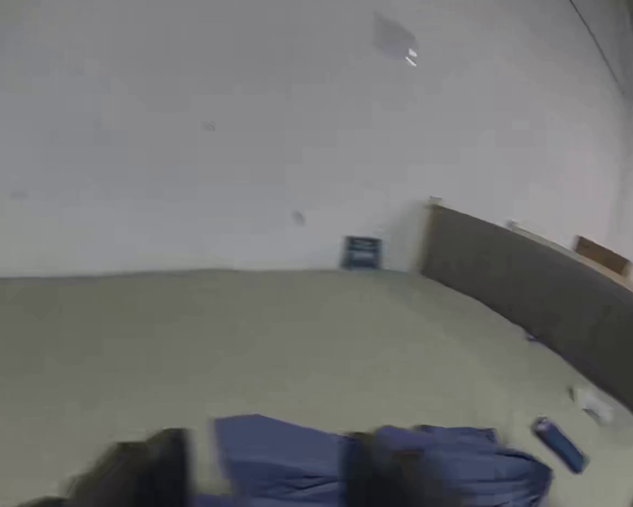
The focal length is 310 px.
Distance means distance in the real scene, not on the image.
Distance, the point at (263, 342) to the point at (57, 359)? 42.2 centimeters.
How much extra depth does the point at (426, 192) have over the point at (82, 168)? 59.2 centimeters.
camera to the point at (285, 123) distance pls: 101.3 centimeters.
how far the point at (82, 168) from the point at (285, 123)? 67.9 centimeters.
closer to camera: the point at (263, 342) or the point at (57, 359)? The point at (57, 359).
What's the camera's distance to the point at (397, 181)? 127.1 centimeters.
